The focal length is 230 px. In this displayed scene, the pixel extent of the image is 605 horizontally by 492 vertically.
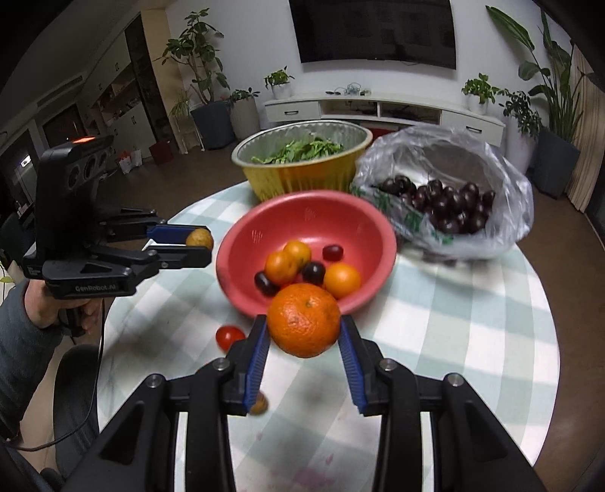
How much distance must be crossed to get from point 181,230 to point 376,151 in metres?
0.265

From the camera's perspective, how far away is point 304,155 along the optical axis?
0.398 meters

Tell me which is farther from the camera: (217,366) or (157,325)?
(157,325)

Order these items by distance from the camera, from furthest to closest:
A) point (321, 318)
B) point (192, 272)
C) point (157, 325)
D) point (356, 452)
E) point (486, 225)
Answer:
point (192, 272), point (157, 325), point (486, 225), point (356, 452), point (321, 318)

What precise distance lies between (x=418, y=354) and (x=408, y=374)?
0.149 metres

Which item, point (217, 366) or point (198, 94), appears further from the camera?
point (198, 94)

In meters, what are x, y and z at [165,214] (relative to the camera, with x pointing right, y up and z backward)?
(-1.025, 0.352, -1.475)

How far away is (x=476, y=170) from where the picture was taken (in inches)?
9.88

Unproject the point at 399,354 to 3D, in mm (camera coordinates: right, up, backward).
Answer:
(91, -87, -195)

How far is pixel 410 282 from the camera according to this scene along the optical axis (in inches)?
9.72

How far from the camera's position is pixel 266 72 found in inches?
63.72

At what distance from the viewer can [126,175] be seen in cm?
270.8

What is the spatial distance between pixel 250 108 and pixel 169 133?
52.84 inches

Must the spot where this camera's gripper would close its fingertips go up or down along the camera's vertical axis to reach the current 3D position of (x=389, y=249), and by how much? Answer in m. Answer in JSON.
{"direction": "up", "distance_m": 0.048}

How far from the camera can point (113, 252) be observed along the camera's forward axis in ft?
0.389

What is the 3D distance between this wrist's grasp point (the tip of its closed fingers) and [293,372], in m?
0.099

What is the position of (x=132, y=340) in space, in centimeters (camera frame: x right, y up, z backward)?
(-23.8, -10.9, -24.5)

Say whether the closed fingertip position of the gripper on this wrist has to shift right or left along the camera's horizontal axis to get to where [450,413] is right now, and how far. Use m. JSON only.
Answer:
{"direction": "right", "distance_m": 0.045}

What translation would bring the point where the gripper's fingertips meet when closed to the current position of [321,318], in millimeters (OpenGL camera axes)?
(7, 11, 24)

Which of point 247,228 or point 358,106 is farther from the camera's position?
point 358,106

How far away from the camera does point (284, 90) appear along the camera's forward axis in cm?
164.8

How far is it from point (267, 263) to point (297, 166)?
131 millimetres

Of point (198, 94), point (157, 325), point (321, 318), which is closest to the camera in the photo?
point (321, 318)

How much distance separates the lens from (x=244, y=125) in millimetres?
1927

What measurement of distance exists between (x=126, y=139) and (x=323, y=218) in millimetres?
4096

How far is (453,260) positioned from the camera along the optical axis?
0.839ft

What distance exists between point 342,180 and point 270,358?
25.8 centimetres
